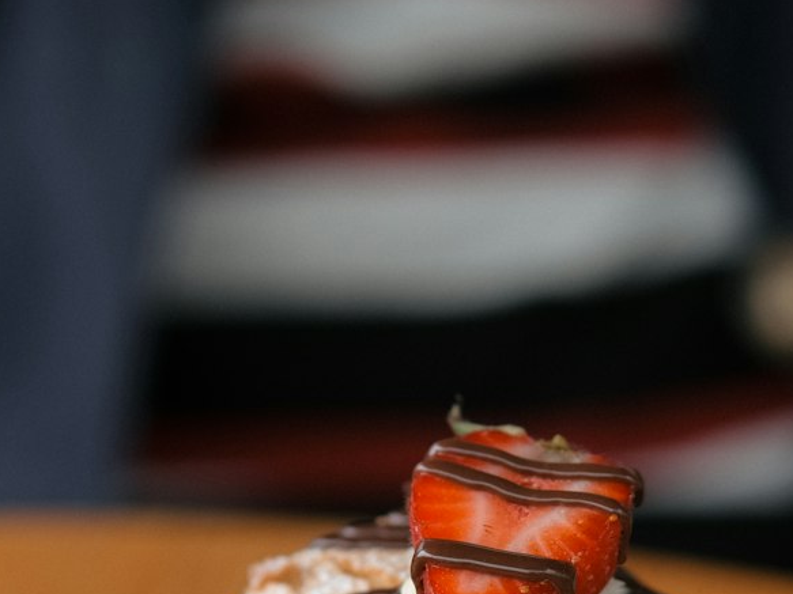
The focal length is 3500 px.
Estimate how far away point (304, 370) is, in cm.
71.0
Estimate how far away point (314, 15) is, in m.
0.696
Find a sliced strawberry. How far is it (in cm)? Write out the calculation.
Location: (516, 528)
Edges: (414, 548), (634, 503)
Size in the image = √((634 − 414)² + (548 − 503)²) = 225 px
Actual size ≈ 2.6 cm
Distance = focal length × actual size ÷ size in the image = 3500 × 2.6 ÷ 225 = 40.4 cm
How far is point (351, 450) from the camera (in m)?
0.713
